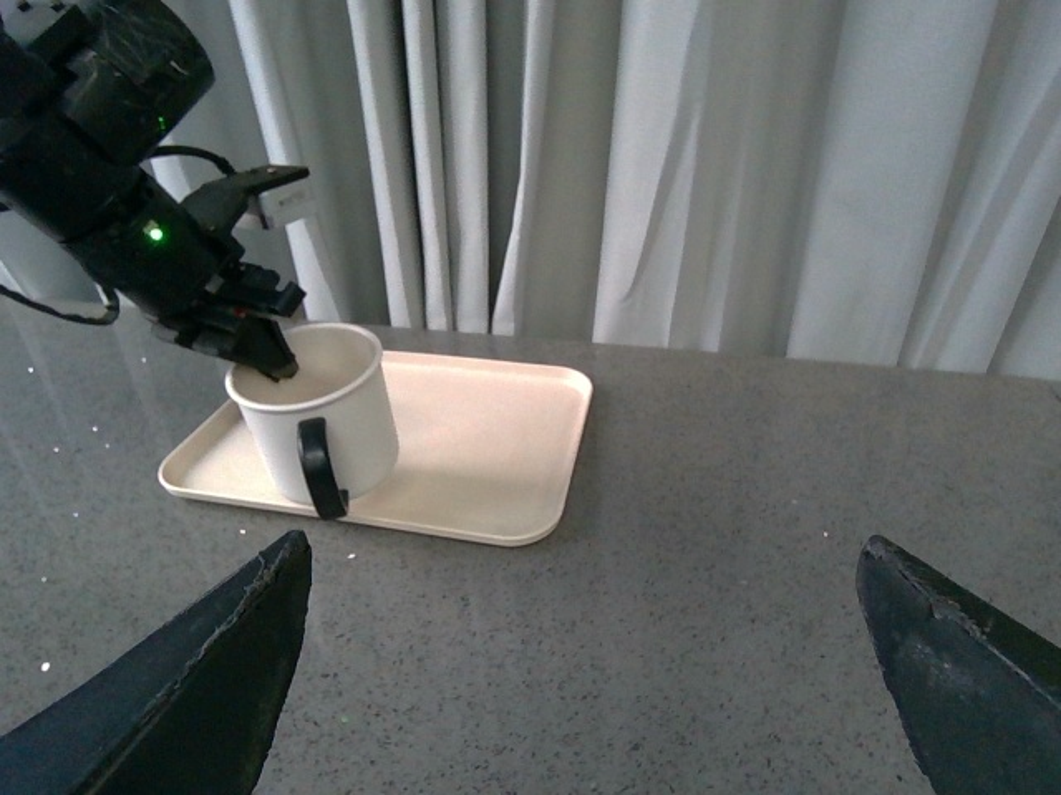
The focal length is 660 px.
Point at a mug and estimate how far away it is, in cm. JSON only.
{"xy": [322, 423], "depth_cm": 39.5}
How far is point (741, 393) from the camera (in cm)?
59.6
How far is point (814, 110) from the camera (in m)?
0.53
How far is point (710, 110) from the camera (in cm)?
51.4
